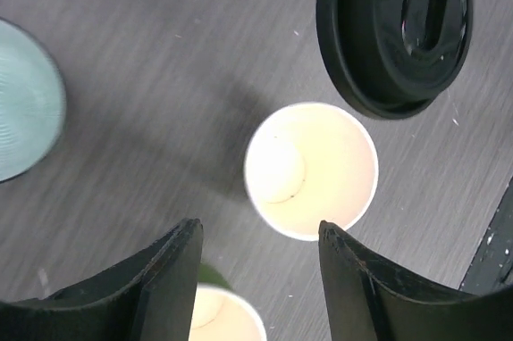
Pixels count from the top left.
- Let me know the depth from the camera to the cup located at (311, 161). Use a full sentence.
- The scene depth at the cup located at (311, 161) is 31.9 cm.
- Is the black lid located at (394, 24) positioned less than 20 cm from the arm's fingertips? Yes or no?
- Yes
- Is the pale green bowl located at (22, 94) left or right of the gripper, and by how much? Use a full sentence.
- Compared with the fingertips, the pale green bowl located at (22, 94) sits off to the side by 18.2 cm left.
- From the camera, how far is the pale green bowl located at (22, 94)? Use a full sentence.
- The pale green bowl located at (22, 94) lies at roughly 26.4 cm from the camera.
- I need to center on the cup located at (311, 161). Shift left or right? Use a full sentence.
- Relative to the end effector, the cup located at (311, 161) falls on the right.
